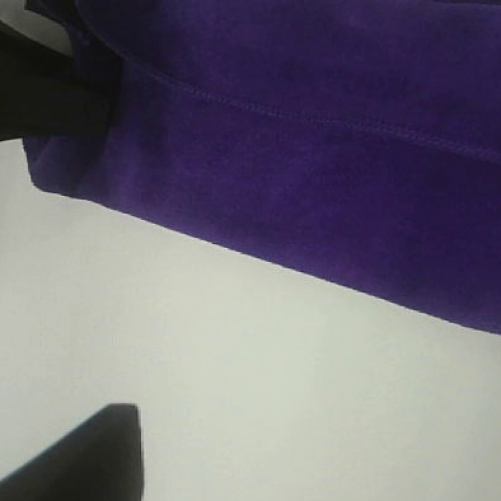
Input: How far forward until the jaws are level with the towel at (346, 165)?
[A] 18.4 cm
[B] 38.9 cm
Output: A
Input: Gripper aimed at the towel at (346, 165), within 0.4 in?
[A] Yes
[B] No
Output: B
